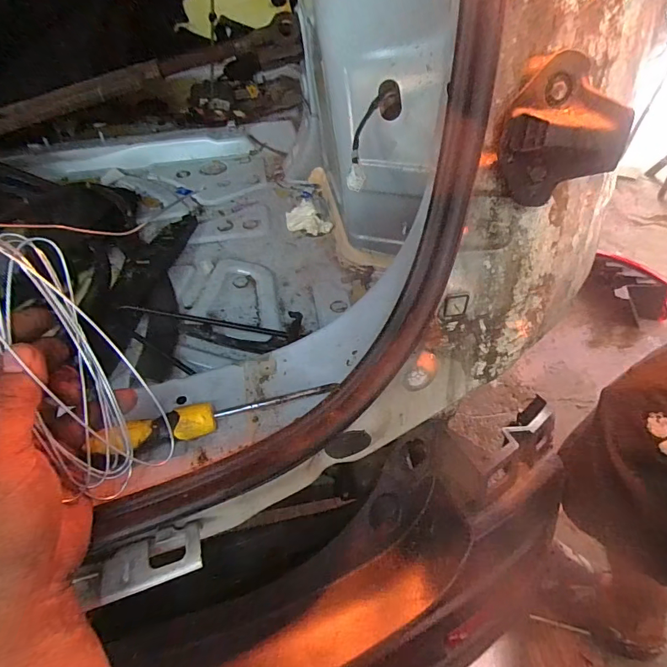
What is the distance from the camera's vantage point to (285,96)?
1162 millimetres

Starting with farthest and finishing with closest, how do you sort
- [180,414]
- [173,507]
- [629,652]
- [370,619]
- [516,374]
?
[516,374] → [629,652] → [370,619] → [180,414] → [173,507]

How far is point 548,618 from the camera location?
79.6 centimetres

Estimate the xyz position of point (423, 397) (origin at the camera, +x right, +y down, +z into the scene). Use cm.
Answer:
(7.9, 5.7, 37.4)

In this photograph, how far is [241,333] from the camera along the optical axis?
0.63 metres

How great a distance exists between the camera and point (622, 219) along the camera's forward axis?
1.70 meters

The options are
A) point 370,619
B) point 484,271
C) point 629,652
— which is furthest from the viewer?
point 629,652

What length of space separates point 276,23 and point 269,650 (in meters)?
0.89

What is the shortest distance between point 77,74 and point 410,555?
1288 millimetres

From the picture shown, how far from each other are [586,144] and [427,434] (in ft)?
1.05

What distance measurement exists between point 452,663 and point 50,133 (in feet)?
4.13

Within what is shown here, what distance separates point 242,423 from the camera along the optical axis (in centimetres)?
33.2

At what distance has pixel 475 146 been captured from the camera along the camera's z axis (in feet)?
0.85

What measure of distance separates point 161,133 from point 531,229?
3.213ft

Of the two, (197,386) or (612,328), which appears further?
(612,328)

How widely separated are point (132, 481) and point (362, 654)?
0.26 meters

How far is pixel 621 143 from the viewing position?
263 millimetres

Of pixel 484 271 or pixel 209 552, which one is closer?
pixel 484 271

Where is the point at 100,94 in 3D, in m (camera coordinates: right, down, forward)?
(-0.421, -0.432, 0.767)

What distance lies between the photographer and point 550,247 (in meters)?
0.35

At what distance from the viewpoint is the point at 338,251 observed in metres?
0.77

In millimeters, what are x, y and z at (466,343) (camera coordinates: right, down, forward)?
(114, 9, 365)

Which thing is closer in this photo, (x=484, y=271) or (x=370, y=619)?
(x=484, y=271)
